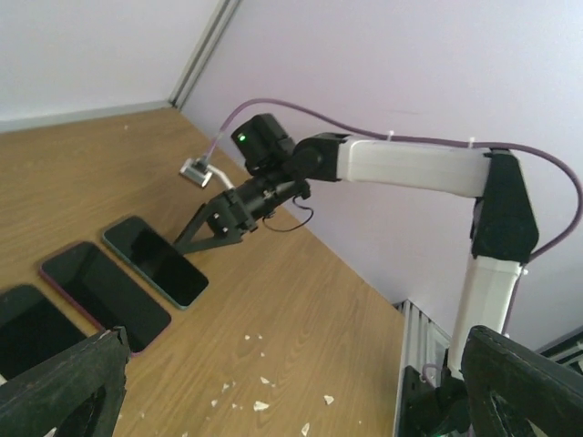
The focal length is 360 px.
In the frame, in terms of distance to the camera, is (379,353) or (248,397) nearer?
(248,397)

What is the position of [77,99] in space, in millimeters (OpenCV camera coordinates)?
(-352, -203, 586)

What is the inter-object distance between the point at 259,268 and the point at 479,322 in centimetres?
33.9

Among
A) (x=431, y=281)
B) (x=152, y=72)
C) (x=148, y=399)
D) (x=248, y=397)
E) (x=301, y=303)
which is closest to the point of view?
(x=148, y=399)

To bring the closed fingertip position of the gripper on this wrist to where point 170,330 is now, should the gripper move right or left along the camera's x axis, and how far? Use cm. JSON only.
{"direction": "left", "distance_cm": 14.6}

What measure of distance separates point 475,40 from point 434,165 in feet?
1.16

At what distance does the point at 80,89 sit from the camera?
1.895 ft

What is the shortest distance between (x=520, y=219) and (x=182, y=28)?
0.66 meters

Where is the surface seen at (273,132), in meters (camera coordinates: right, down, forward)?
(-0.023, -0.128, 0.509)

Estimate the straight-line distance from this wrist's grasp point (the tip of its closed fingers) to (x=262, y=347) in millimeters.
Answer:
435

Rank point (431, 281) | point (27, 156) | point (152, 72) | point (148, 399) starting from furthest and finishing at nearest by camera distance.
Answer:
point (431, 281) → point (152, 72) → point (27, 156) → point (148, 399)

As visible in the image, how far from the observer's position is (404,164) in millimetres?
447

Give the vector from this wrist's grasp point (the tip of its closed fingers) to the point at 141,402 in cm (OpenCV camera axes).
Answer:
(-15.2, 15.0, 26.6)

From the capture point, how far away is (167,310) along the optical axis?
0.44 meters

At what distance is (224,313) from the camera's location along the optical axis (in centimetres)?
50.1

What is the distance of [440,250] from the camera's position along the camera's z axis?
79.3 centimetres

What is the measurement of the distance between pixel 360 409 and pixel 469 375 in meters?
0.51

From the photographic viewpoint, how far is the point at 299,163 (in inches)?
18.82

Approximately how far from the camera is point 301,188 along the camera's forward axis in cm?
53.3

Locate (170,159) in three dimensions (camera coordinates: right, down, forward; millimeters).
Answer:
(-222, -116, 662)

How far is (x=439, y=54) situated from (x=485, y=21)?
8.5cm

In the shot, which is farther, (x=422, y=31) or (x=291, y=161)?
(x=422, y=31)

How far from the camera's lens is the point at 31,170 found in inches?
18.24

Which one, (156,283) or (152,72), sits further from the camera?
(152,72)

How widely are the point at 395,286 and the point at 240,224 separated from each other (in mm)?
525

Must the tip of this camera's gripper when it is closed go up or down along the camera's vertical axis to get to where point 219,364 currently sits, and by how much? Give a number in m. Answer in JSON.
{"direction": "down", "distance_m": 0.143}

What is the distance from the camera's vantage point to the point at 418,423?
22.04 inches
